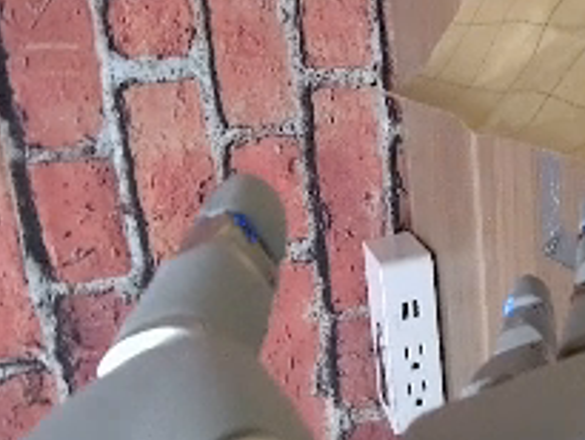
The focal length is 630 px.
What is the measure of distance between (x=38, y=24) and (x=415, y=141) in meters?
0.275

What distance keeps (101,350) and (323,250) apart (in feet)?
0.599

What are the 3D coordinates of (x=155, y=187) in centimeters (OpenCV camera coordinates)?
(-9.7, -2.4, 54.5)

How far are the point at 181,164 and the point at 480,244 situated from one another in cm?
25.5

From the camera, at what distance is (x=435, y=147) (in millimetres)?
461

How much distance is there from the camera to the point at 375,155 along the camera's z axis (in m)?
0.555

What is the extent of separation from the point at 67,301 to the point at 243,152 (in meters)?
0.165

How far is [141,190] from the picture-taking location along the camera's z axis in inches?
21.41

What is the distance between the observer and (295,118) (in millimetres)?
542

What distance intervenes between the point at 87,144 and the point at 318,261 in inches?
7.54

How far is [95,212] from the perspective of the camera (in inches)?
21.44

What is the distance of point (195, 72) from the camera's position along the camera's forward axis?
1.734 feet

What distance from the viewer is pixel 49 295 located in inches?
21.86

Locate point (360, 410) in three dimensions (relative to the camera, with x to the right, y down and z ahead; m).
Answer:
(0.067, 0.162, 0.604)

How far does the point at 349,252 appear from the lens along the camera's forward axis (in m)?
0.572

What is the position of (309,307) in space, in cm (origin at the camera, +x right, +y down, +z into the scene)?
(2.0, 7.0, 57.8)

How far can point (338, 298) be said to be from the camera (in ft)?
1.900

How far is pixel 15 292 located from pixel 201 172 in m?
0.151
